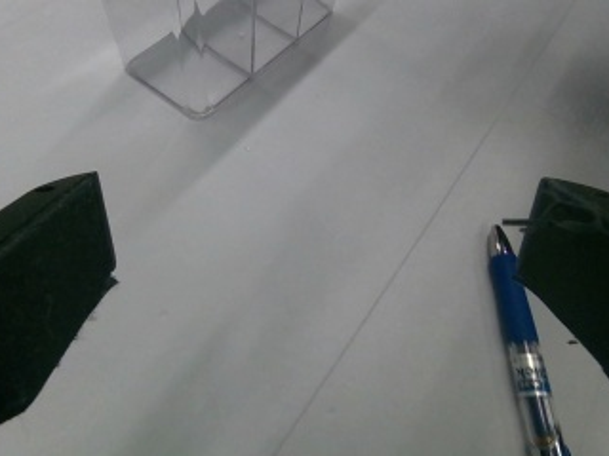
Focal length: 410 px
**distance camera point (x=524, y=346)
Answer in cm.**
approximately 16.7 centimeters

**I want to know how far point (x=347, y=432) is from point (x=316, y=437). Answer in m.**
approximately 0.012 meters

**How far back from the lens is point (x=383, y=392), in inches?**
approximately 6.4 inches

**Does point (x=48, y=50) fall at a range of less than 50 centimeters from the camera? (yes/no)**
yes

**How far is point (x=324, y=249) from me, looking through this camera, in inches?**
approximately 7.4 inches

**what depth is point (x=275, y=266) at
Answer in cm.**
approximately 18.0 centimeters

